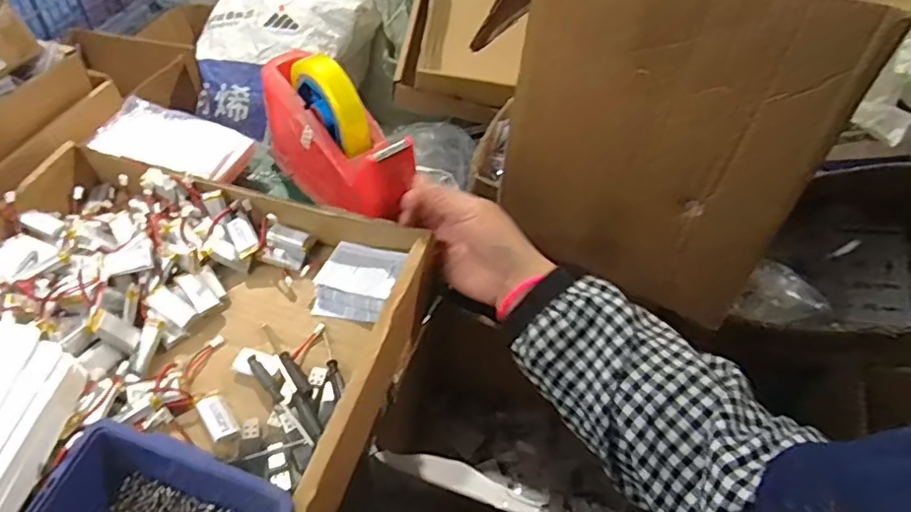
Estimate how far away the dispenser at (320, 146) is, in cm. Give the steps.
Edges: (263, 66), (399, 212)
Actual span ≈ 18.0 cm
Span in the image = √((399 − 263)² + (212 − 66)²) = 200 px
Focal length ≈ 580 px
Depth = focal length × actual span / span in the image = 580 × 18.0 / 200 = 52.2 cm
